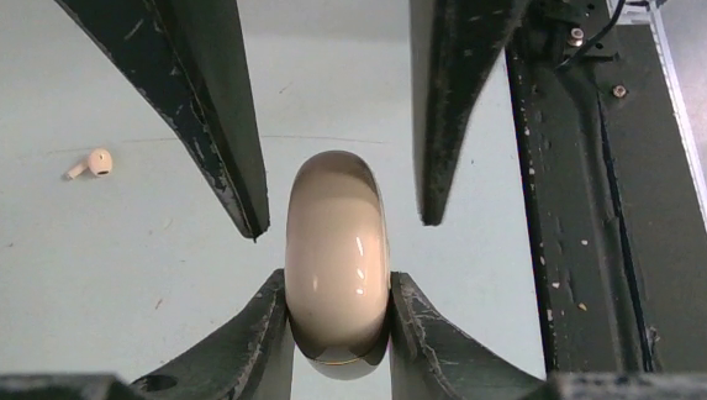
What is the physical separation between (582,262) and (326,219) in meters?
0.29

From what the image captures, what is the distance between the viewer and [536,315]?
1.112 ft

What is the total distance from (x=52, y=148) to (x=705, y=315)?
0.45 m

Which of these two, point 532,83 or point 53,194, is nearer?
point 53,194

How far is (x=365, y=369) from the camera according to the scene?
0.12 m

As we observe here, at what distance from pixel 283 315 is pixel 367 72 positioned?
0.32 m

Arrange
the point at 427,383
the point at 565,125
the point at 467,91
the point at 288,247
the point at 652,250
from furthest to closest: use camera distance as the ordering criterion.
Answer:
the point at 565,125 > the point at 652,250 > the point at 288,247 > the point at 467,91 > the point at 427,383

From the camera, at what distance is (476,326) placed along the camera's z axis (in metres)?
0.33

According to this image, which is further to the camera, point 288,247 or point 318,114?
point 318,114

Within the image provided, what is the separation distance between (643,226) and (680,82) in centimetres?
13.7

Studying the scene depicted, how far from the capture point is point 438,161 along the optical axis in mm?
114

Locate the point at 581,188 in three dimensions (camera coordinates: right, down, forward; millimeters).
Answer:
(161, -8, 375)

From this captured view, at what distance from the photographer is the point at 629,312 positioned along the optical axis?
1.112 ft

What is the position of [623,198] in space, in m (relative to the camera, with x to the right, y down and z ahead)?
(0.190, -0.001, 0.372)

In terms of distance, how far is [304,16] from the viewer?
0.43 m

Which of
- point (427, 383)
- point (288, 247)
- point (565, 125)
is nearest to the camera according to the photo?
point (427, 383)

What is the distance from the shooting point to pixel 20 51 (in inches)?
15.88

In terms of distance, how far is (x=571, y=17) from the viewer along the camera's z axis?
42.4 centimetres

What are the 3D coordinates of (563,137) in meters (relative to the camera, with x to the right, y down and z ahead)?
(0.154, -0.046, 0.392)

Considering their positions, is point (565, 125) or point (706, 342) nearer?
point (706, 342)

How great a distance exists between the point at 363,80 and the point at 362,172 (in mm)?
292

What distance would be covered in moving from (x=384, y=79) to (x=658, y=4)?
24.8cm

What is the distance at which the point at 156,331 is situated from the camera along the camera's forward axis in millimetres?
323
